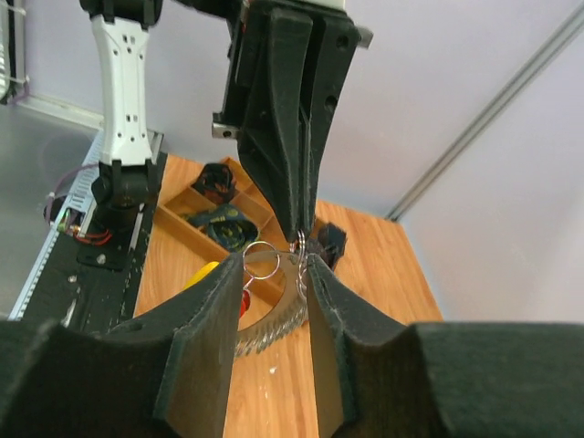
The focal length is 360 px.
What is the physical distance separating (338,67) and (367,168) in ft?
2.707

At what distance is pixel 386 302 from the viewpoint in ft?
2.677

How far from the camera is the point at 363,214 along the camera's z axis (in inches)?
40.54

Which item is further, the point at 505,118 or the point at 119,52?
the point at 505,118

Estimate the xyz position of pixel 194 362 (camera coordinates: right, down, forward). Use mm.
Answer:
(-20, 30, 74)

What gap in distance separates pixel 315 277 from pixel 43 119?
81.7 cm

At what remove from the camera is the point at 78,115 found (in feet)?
2.497

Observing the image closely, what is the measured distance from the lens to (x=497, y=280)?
78.6 cm

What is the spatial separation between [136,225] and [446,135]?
0.801 meters

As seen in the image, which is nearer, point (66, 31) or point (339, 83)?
point (339, 83)

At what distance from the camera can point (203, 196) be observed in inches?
27.73

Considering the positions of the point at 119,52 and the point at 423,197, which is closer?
the point at 119,52

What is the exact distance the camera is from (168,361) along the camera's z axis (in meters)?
0.058

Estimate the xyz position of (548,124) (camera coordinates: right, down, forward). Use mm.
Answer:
(566, -201, 765)

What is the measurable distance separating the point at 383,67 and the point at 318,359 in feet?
2.705

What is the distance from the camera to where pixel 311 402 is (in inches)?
22.26

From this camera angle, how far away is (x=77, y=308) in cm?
49.9
